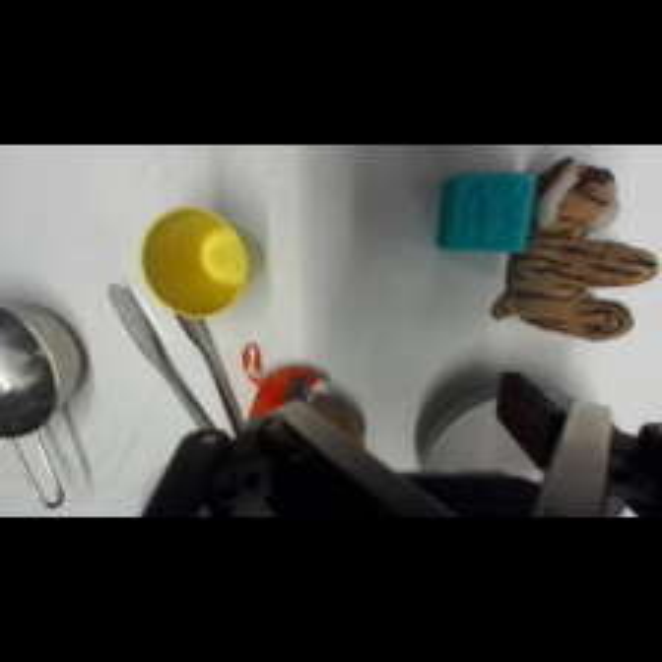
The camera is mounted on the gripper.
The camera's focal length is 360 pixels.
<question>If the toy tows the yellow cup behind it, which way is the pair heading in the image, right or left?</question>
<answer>Right.</answer>
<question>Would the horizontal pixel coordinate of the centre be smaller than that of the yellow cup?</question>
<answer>No.</answer>
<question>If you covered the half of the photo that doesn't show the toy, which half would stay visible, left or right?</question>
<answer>Right.</answer>
